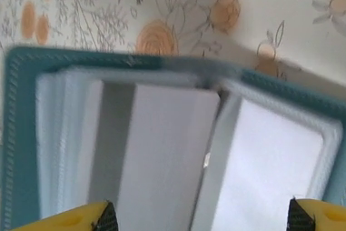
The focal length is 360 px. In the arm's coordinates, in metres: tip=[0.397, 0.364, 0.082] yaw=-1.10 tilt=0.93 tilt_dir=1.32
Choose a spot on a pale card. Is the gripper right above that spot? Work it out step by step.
Pale card: at (155, 164)
Spot straight below the gripper: (300, 189)
Gap right in the image: about -0.052 m
Gap up in the image: about 0.008 m
Image right, in the arm's axes = (cos(yaw), sin(yaw)) = (cos(-1.10), sin(-1.10)) = (0.454, -0.891)
Image up, in the arm's axes = (-sin(yaw), cos(yaw)) = (0.891, 0.454)
Move = gap right * image right + gap up * image up = -0.052 * (0.454, -0.891) + 0.008 * (0.891, 0.454) = (-0.016, 0.050) m
New position = tip + move = (0.397, 0.364) + (-0.016, 0.050) = (0.381, 0.414) m
Length of the move = sqrt((-0.016)^2 + 0.050^2) = 0.052 m
Lined up (within 0.02 m)? 0.052 >= 0.02, so no
